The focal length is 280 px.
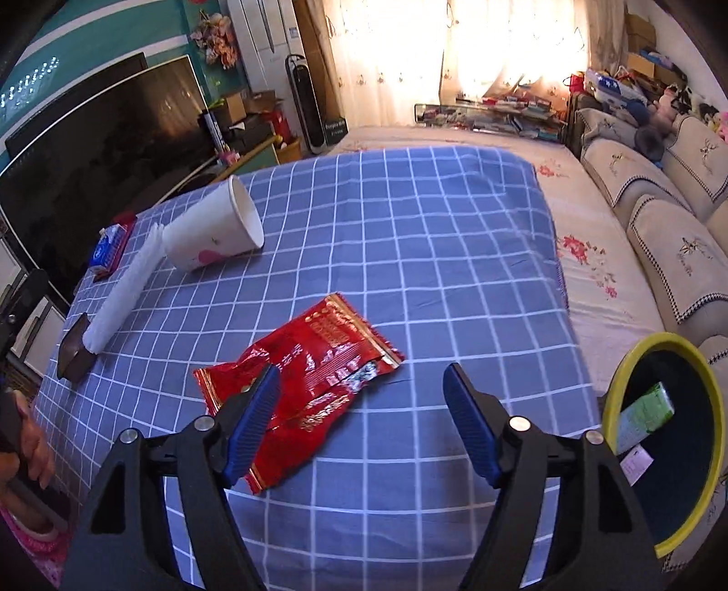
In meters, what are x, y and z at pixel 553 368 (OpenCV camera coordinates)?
(0.114, 0.042, 0.134)

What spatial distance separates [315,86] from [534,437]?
2635mm

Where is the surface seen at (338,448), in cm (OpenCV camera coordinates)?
(-1.2, 7.8, 13.0)

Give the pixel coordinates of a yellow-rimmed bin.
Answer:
[669,437]

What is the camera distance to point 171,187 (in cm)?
136.8

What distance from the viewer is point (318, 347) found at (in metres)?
0.149

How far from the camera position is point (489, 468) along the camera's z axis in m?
0.062

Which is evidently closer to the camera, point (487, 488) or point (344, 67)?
point (487, 488)

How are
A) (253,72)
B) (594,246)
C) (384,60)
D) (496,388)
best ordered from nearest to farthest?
(496,388) → (594,246) → (253,72) → (384,60)

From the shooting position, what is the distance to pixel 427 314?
17.3 centimetres

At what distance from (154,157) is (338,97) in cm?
173.7

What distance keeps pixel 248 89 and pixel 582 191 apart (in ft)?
7.674

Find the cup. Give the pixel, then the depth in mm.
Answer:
(219, 227), 205 mm

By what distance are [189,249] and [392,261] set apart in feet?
0.575

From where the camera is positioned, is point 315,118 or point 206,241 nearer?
point 206,241

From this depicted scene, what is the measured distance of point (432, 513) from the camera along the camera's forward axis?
0.101 m

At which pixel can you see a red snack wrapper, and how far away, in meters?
[310, 382], 0.137 meters

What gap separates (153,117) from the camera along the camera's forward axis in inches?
42.02

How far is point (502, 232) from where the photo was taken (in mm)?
207

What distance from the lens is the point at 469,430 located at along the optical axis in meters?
0.082
